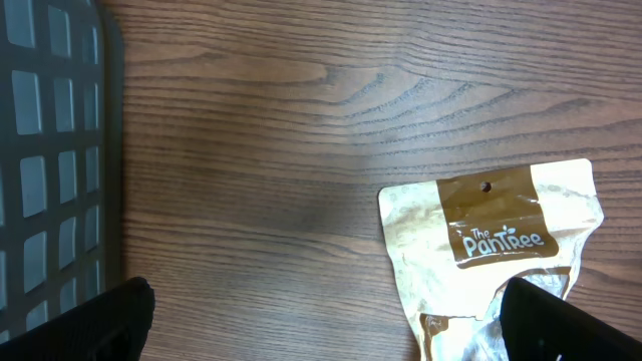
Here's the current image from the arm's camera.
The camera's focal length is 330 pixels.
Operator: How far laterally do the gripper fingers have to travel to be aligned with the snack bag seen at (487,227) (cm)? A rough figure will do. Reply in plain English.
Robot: Taken left-right from the claw, the snack bag seen at (487,227) is located 12 cm right.
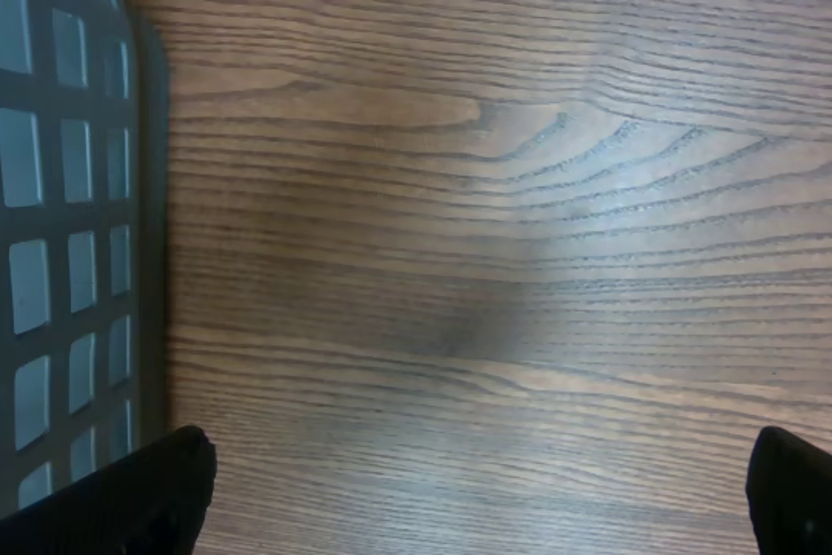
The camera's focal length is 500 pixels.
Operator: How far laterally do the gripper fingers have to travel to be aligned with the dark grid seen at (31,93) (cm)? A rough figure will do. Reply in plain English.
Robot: Taken left-right from the claw, the dark grid seen at (31,93) is located 12 cm left.
